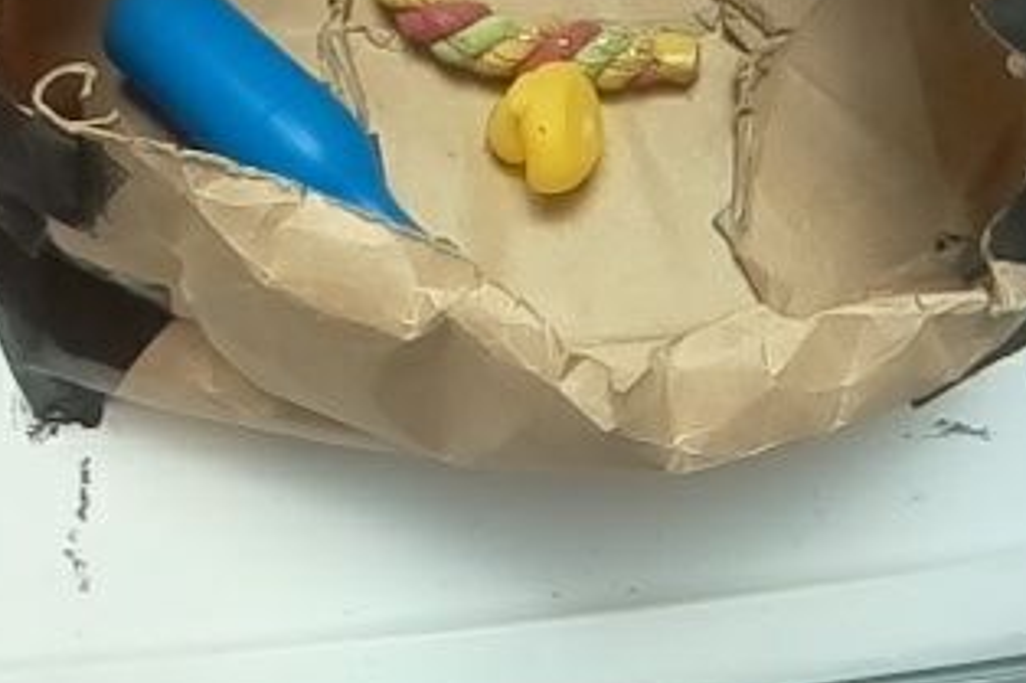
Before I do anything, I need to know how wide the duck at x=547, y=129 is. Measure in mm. 31
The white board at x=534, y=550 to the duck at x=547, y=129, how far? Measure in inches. 4.5
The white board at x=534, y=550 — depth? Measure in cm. 30.2
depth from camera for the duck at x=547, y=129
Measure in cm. 28.4
